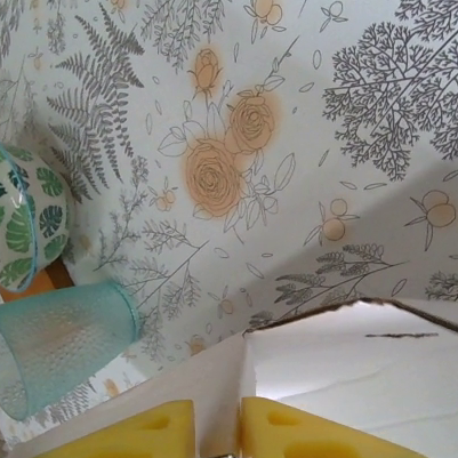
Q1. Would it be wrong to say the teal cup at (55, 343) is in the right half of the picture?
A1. Yes

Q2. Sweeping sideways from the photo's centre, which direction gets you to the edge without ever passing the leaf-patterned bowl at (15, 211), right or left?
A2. Right

